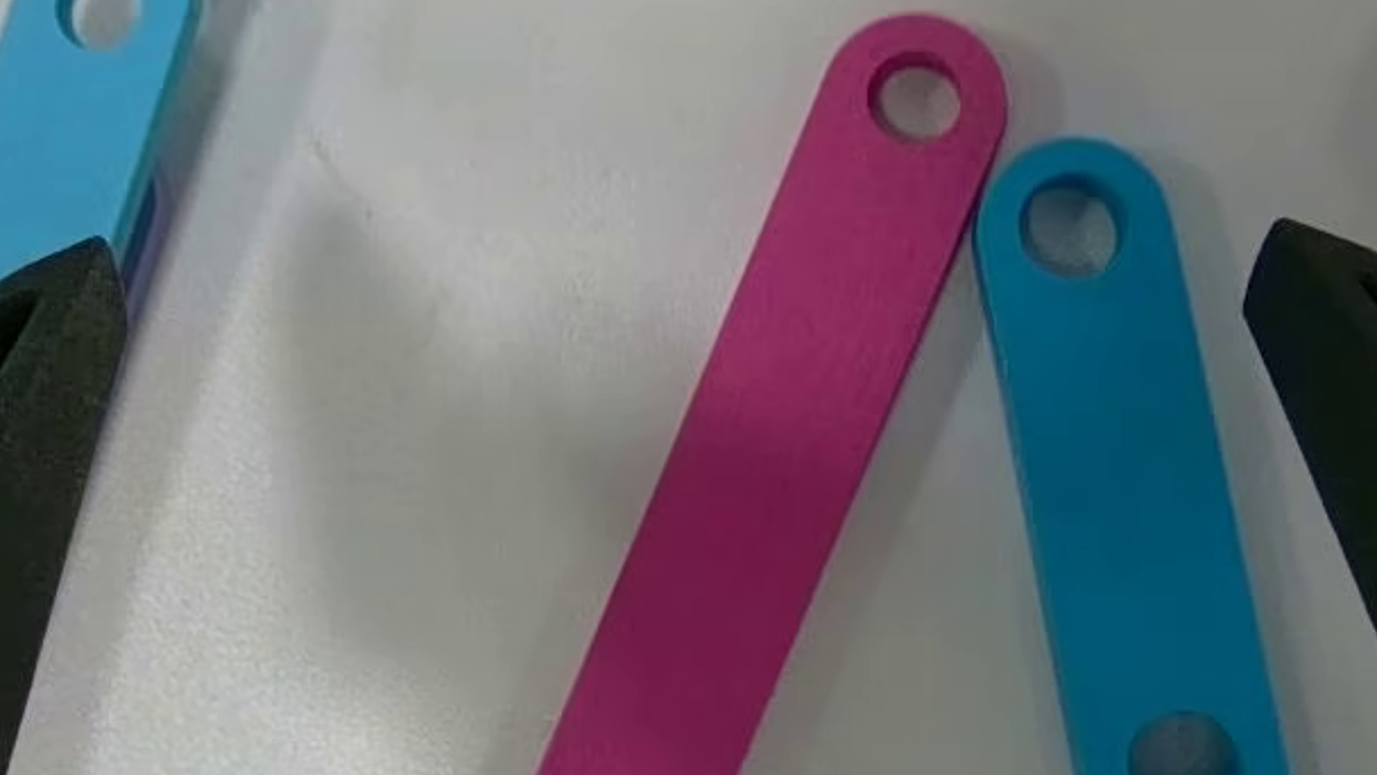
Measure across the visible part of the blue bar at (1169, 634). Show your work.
Real size ≈ 1.9 cm
Edges: (1050, 658), (1261, 616)
Apparent size = √((1261 - 1050)² + (658 - 616)²) = 215 px
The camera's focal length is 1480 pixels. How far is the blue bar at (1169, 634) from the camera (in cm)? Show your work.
Distance from the camera = focal length × real size / apparent size = 1480 × 1.9 / 215 = 13.1 cm
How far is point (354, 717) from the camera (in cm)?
15.4
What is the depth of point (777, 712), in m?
0.146
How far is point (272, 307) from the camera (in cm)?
15.9
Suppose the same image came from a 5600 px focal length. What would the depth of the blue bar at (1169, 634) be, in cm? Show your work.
Distance from the camera = focal length × real size / apparent size = 5600 × 1.9 / 215 = 49.5 cm
